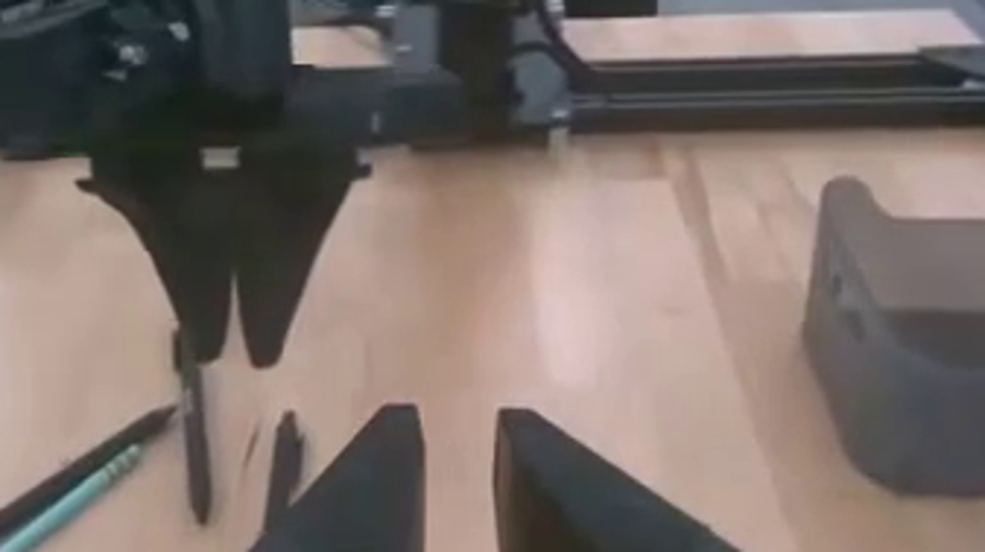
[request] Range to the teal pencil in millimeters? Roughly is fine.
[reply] Approx. 432mm.
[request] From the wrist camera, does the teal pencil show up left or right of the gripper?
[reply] Left.
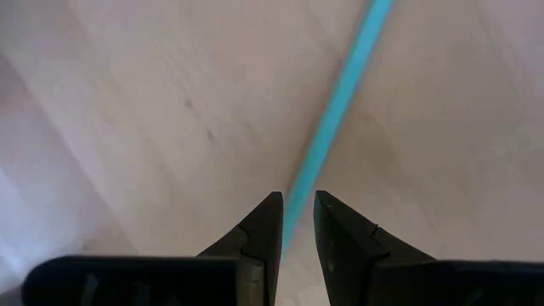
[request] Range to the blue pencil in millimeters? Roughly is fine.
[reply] Approx. 103mm.
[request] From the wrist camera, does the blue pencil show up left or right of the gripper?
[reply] Right.
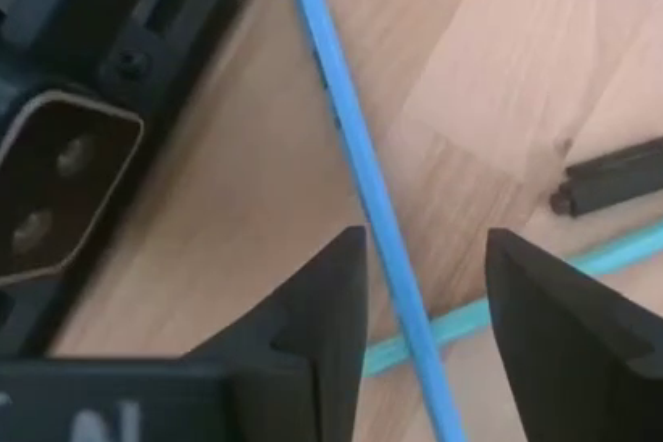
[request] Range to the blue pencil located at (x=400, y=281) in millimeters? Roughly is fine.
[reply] Approx. 137mm.
